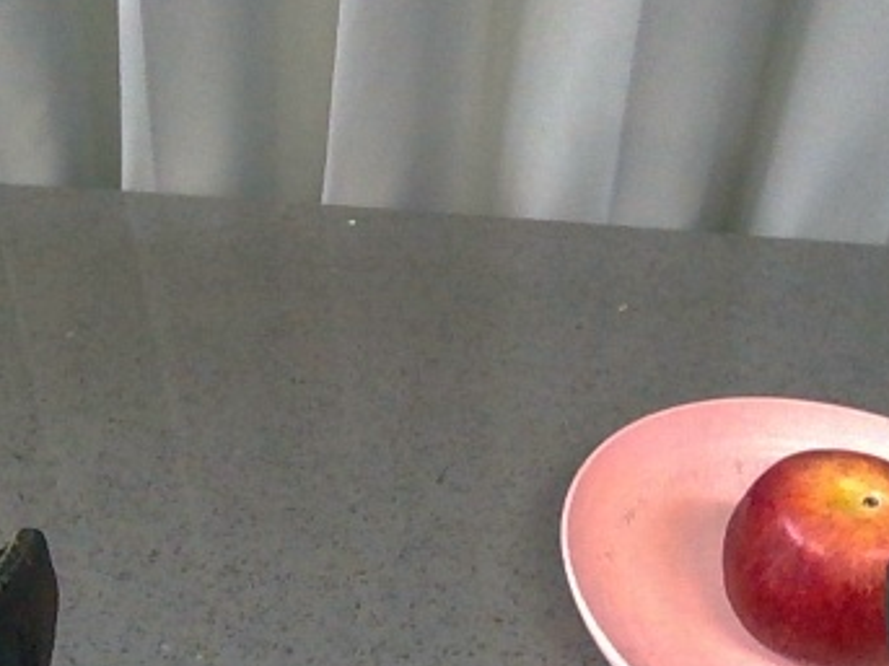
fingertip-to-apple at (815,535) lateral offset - 149 mm to the right.
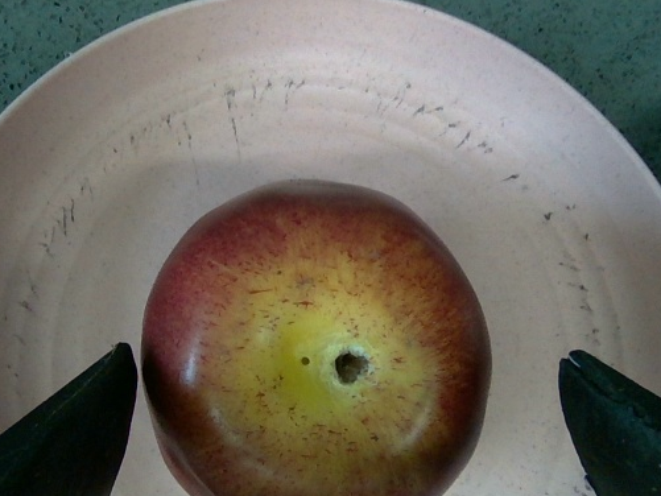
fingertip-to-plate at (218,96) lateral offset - 35 mm to the left.
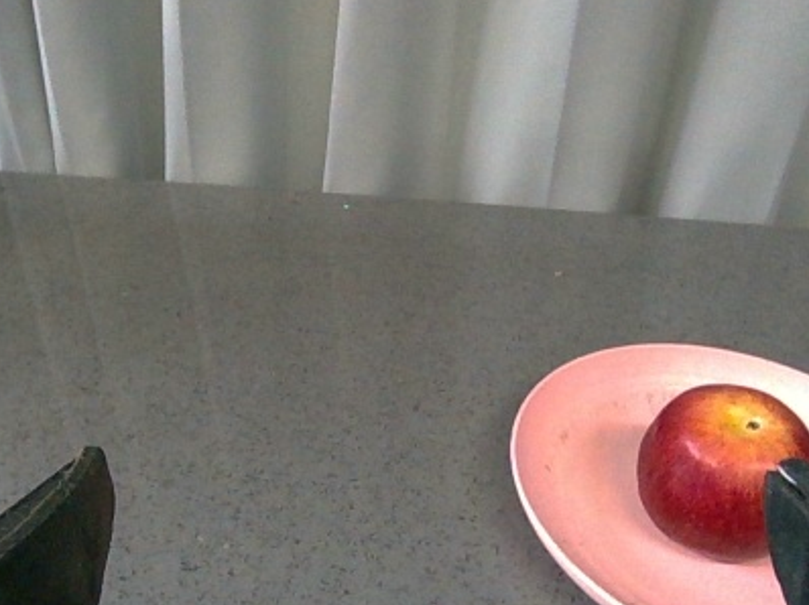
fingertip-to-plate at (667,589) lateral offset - 134 mm to the right.
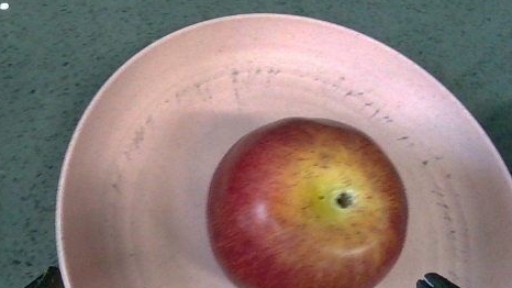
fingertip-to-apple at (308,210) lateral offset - 30 mm to the right.
